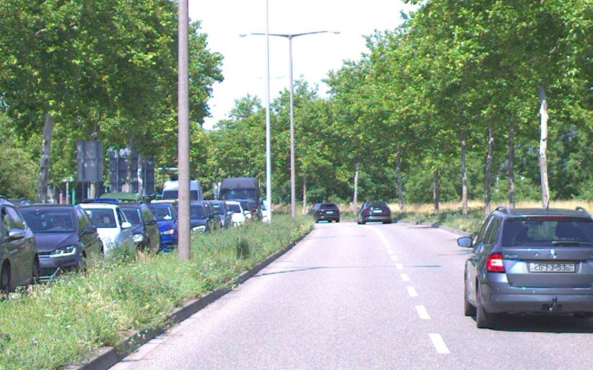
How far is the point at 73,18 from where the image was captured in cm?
6301

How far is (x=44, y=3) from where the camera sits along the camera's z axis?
64288mm

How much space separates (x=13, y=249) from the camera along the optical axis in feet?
87.4

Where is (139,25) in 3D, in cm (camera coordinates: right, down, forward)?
(-487, -494, 6371)

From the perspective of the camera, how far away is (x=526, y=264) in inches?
892

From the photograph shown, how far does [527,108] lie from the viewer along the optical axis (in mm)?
79210

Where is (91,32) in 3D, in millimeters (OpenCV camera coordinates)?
(-6923, -5104, 68913)

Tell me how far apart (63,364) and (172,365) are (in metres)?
2.67

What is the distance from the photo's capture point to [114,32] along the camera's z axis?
63.6m

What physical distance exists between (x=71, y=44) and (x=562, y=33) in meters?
26.3

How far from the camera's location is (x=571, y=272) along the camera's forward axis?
2277cm

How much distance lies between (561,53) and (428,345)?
3412 centimetres

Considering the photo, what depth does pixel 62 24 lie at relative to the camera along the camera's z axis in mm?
64498

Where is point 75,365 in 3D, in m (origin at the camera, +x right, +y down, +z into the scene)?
(-1.67, 1.35, 15.38)

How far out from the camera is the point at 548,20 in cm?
5282
